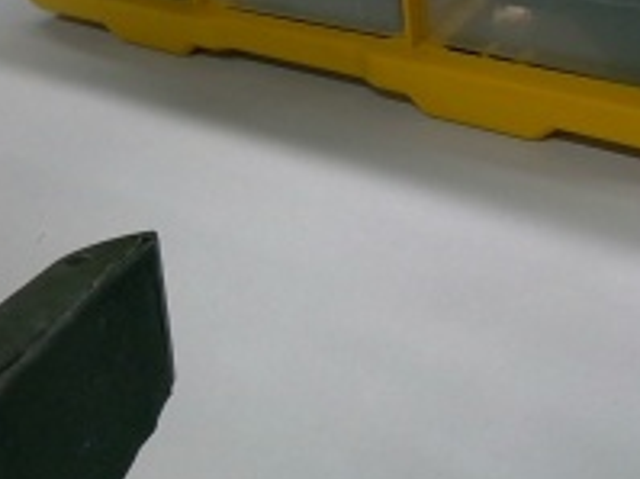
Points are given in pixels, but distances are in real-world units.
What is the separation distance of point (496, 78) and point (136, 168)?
0.476 feet

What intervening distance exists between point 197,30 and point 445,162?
15.2cm

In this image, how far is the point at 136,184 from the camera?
11.02 inches

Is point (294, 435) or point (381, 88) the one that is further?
point (381, 88)

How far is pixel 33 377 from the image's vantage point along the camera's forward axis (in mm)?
69

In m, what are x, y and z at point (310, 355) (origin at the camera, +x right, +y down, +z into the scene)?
(-0.002, 0.032, 0.200)

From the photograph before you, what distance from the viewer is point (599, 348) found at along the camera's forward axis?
0.182 meters

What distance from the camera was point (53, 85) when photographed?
358 mm

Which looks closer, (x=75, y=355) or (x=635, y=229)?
(x=75, y=355)

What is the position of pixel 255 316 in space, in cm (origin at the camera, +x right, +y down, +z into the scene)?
(-1.8, 2.3, 21.5)

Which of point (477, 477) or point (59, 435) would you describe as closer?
point (59, 435)

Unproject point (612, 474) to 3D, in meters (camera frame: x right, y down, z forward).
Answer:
(0.068, 0.055, 0.155)

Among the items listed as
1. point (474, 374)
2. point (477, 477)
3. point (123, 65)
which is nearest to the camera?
point (477, 477)

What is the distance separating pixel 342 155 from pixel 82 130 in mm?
121

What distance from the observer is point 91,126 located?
1.046 feet

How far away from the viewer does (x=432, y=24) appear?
27.2 centimetres

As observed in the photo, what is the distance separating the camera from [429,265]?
21.8cm

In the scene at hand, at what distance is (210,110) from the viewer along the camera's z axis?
0.315 metres

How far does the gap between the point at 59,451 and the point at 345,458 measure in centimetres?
11.0

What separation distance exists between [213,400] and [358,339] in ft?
0.139

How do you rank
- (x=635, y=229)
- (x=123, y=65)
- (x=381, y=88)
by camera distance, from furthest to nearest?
(x=123, y=65), (x=381, y=88), (x=635, y=229)

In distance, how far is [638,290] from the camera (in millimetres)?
194
